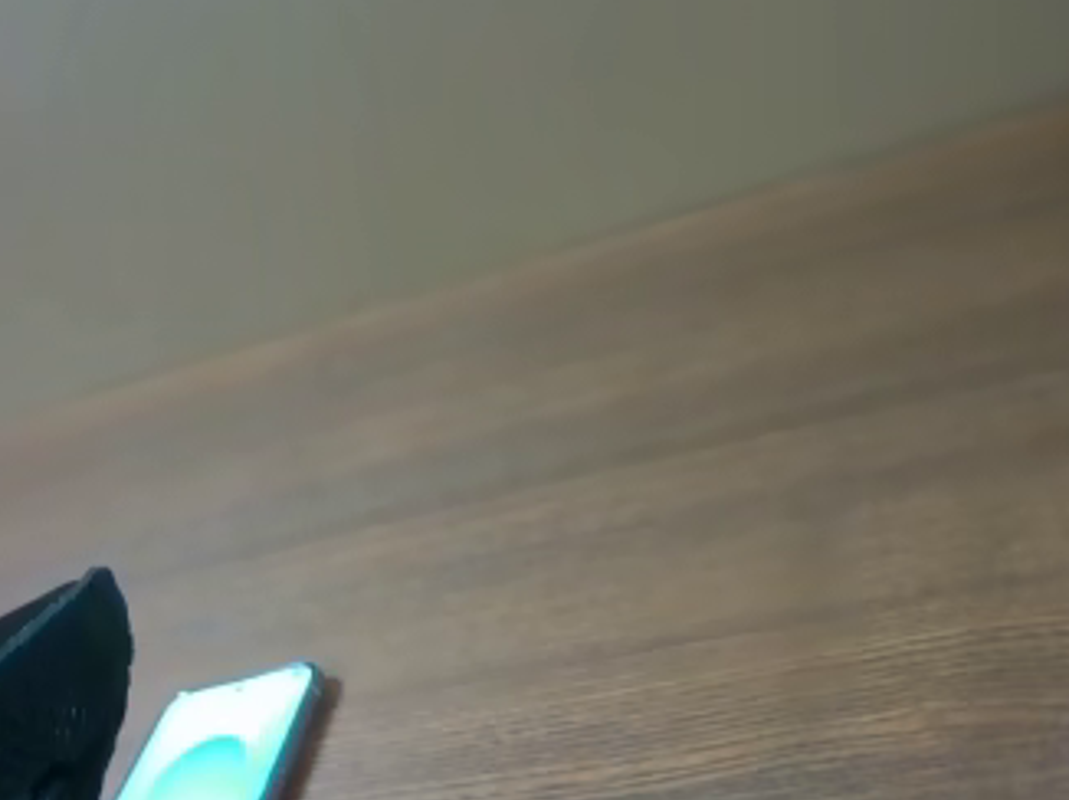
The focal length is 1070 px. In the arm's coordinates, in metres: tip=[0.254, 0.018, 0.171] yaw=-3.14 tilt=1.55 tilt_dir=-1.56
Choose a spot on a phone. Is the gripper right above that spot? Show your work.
Phone: at (227, 739)
Going straight down, the gripper lands: below the picture
Gap right in the picture ≈ -0.224 m
Gap up in the picture ≈ 0.186 m
Picture right, in the arm's axes = (cos(yaw), sin(yaw)) = (cos(-3.14), sin(-3.14)) = (-1.000, -0.002)
Picture up, in the arm's axes = (-sin(yaw), cos(yaw)) = (0.002, -1.000)
Move = gap right × picture right + gap up × picture up = -0.224 × (-1.000, -0.002) + 0.186 × (0.002, -1.000) = (0.224, -0.186) m
New position = tip + move = (0.254, 0.018) + (0.224, -0.186) = (0.478, -0.168) m
Distance to move = √(0.224² + (-0.186)²) = 0.291 m
Lined up (within 0.02 m)? 0.291 ≥ 0.02, so no
